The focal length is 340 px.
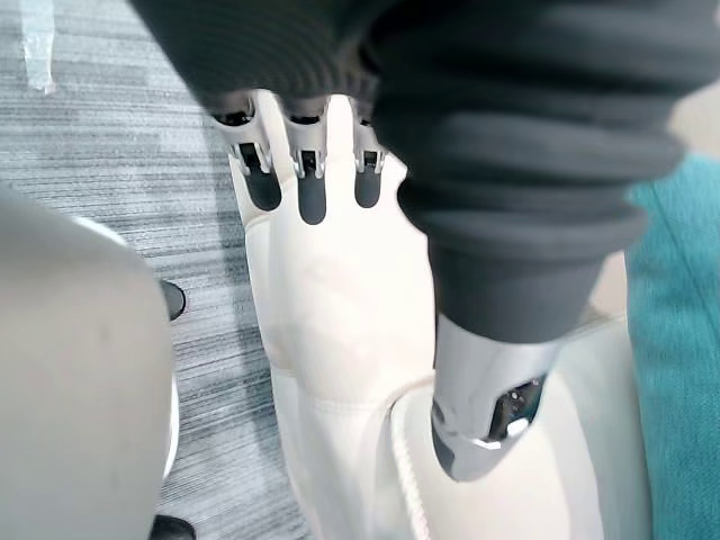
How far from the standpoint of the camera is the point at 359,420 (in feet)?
0.845

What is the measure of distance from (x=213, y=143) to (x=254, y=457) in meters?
0.530

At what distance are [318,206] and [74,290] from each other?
11.3 cm

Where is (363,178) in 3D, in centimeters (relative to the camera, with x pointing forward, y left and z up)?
(15.4, 0.2, 4.5)

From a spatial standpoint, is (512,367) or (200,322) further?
(200,322)

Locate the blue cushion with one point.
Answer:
[682,338]

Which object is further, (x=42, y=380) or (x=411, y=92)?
(x=42, y=380)

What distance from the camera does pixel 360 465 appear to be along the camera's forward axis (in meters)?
0.256

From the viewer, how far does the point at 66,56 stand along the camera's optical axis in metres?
0.512

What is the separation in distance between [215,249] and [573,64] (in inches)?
23.59

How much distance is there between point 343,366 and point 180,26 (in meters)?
0.238

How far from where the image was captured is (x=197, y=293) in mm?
550

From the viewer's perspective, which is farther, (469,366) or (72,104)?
(72,104)

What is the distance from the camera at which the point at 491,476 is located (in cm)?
20.2

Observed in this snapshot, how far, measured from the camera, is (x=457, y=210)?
53 mm

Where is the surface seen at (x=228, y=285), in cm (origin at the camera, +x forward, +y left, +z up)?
(57.2, 23.5, -1.1)

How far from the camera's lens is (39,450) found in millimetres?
86

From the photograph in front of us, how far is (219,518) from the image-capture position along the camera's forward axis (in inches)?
20.83
